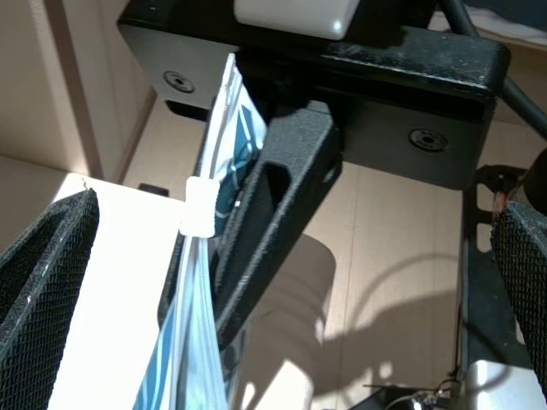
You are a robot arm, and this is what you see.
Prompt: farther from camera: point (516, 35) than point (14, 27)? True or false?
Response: true

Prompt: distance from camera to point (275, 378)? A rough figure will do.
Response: 0.3 metres or so.

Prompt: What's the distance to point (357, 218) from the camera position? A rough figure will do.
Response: Maybe 1.4 metres.

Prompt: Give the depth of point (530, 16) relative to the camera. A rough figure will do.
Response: About 1.3 metres.

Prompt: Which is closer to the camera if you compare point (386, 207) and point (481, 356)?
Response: Pretty sure it's point (481, 356).

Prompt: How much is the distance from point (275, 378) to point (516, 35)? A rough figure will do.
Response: approx 1.2 metres

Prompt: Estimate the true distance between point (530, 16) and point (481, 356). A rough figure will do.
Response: 1.1 metres

